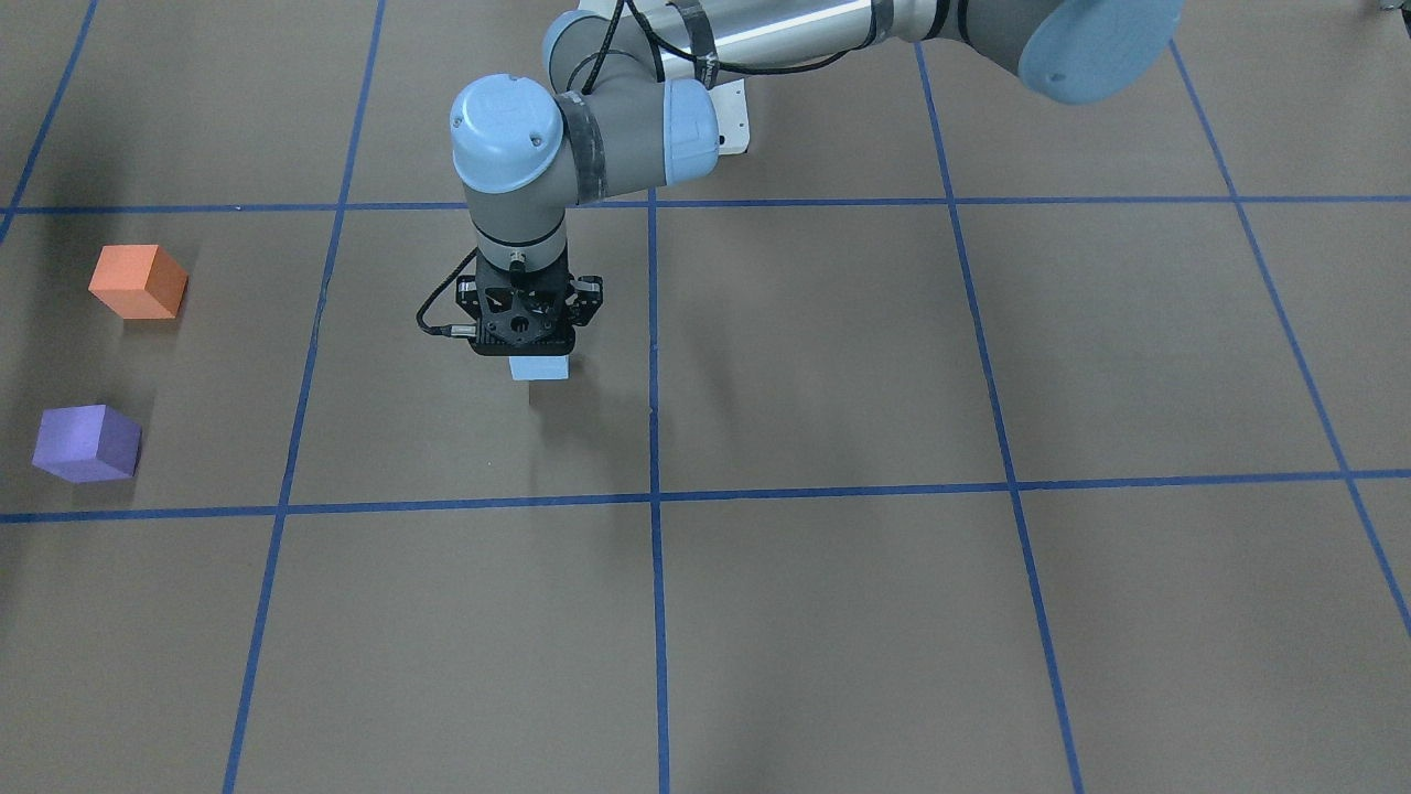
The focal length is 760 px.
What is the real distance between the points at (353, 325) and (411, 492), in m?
0.231
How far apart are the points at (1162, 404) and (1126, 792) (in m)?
0.439
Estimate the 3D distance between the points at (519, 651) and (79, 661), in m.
0.424
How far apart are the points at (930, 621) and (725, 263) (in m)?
0.488
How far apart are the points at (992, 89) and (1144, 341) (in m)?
0.436
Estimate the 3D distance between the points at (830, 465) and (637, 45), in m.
0.473
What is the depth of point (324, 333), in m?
0.895
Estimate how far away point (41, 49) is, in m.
1.052
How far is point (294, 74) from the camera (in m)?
1.066
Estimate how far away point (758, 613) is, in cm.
78.9
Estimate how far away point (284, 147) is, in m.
1.007
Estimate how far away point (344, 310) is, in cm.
91.6
